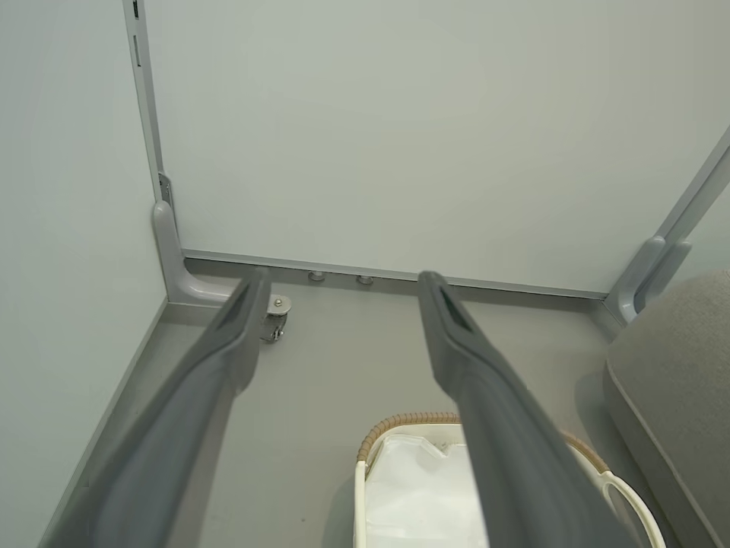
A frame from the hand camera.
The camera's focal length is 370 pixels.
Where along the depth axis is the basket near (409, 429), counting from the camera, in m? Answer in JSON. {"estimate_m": 0.451}
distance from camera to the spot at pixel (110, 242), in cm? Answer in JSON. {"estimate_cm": 40.3}
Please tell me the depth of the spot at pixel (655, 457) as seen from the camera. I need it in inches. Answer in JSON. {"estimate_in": 21.0}
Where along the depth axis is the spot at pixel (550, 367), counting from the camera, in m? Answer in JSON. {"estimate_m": 0.762}
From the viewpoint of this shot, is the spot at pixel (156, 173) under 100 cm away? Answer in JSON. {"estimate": true}
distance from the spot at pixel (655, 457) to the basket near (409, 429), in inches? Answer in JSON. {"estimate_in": 14.4}
